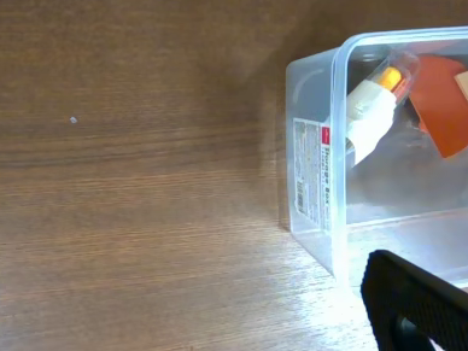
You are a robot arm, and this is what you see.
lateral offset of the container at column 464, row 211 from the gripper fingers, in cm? Just about 29.4 cm right.
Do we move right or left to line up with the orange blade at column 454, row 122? Looks like right.
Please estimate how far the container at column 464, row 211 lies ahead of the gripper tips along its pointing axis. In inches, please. Around 10.1 in to go.
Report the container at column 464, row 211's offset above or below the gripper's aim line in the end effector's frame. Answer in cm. The gripper should go 17.6 cm down.
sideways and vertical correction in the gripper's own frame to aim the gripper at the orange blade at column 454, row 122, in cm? Shift 24.2 cm right and 6.9 cm down.
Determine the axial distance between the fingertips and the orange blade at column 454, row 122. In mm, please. The orange blade at column 454, row 122 is 244 mm ahead.
